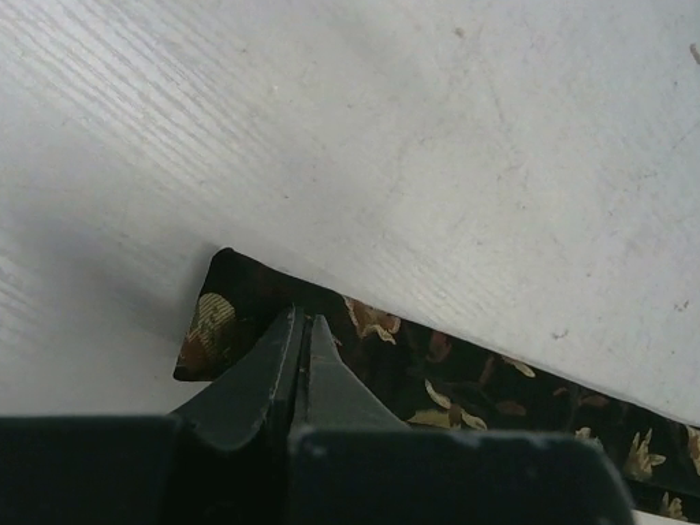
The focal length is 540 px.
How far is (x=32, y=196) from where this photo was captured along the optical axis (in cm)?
12.7

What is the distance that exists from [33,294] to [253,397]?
0.080 m

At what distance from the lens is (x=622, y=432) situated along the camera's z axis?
0.243m

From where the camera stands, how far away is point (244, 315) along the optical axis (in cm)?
15.4

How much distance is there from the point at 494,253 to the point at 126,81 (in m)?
0.135

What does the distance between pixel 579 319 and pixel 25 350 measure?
0.203 m

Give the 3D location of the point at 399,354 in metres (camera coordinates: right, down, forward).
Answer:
(0.017, 0.031, 0.185)

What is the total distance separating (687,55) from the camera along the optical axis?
22.8cm

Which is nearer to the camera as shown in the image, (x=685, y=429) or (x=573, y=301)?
(x=573, y=301)

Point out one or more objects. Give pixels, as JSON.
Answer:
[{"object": "tie", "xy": [502, 393]}]

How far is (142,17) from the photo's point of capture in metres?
0.131

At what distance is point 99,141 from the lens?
13.2cm

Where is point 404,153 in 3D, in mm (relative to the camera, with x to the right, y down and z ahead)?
(17, -35, 174)

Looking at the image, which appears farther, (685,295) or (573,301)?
(685,295)

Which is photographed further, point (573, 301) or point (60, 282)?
point (573, 301)

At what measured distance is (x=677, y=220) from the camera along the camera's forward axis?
24.6 centimetres

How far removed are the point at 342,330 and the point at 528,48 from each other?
11.7cm

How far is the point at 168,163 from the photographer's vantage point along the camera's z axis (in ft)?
0.461
